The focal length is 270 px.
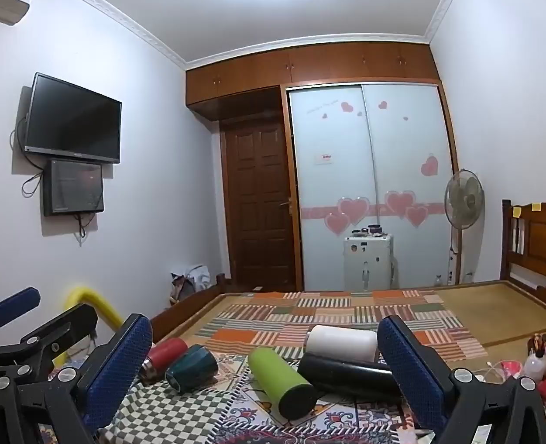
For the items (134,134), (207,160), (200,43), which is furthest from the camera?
(207,160)

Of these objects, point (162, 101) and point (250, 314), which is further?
point (162, 101)

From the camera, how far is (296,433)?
290 mm

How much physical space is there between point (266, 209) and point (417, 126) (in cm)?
184.9

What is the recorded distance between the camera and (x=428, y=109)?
6.674 ft

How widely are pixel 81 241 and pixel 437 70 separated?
318.8 cm

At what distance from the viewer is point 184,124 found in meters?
2.526

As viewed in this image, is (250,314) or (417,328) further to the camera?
(250,314)

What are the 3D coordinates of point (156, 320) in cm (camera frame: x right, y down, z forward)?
(-48.0, 40.0, 99.0)

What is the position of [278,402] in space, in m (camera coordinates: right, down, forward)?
(0.010, 0.251, 0.317)

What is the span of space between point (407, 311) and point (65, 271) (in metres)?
1.752

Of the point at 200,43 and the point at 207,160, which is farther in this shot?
the point at 207,160

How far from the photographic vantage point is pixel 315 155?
2337 millimetres

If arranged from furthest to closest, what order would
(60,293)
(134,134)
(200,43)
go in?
(200,43), (134,134), (60,293)

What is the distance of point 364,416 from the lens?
1.013 ft

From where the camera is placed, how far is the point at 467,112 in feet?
5.323

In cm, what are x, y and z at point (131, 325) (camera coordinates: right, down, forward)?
(-5.8, 4.1, 9.3)

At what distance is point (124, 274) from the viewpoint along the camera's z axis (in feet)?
5.203

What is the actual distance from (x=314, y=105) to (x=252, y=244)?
1.682 m

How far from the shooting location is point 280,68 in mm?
2303

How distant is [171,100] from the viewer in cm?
227.2

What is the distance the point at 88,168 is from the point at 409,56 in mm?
2792

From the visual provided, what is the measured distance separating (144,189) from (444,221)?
251.4 cm
